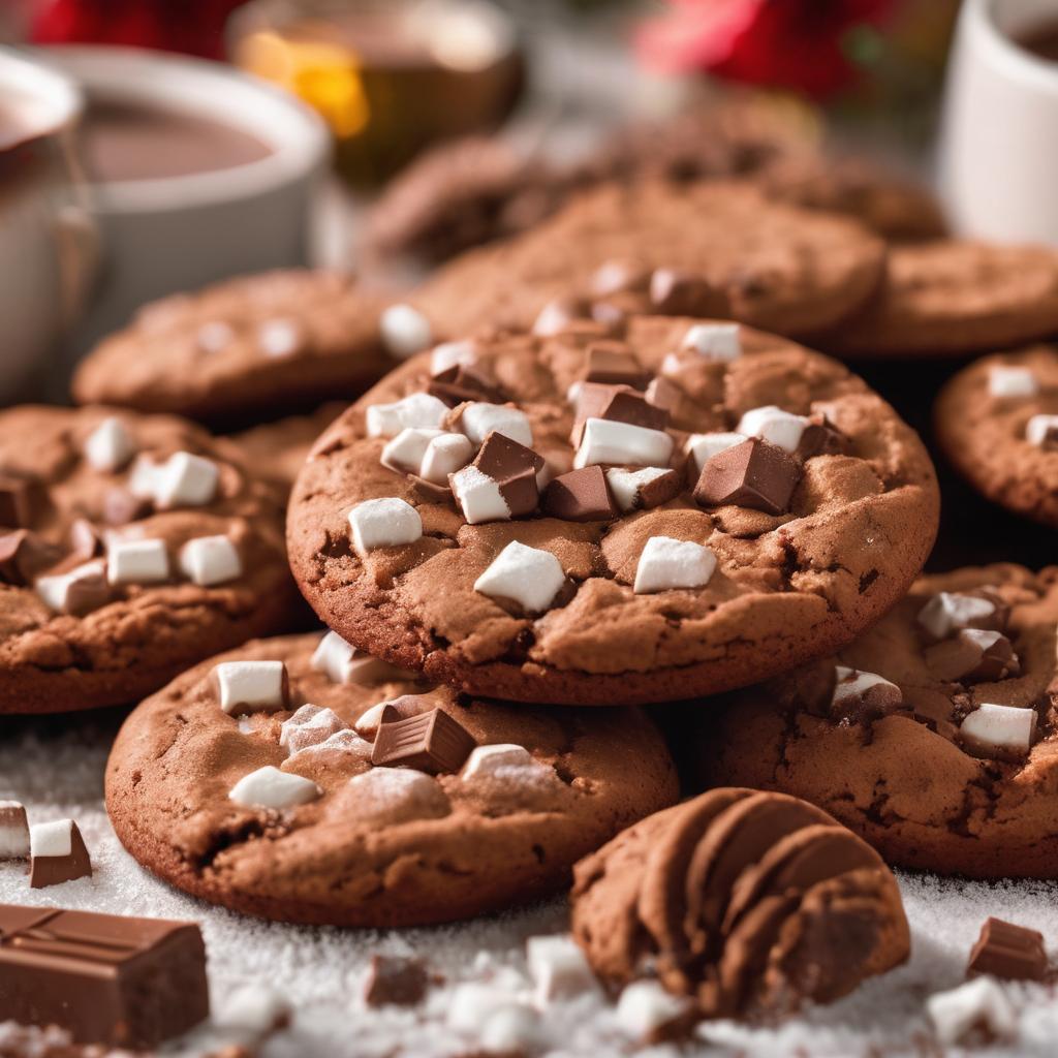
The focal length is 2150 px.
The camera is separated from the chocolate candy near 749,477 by 11.8 inches.
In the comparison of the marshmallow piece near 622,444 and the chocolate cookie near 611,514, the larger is the chocolate cookie.
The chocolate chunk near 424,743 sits 11.2 inches from the camera.
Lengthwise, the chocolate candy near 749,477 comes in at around 0.6 inches.
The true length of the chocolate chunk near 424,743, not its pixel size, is 0.5 inches.
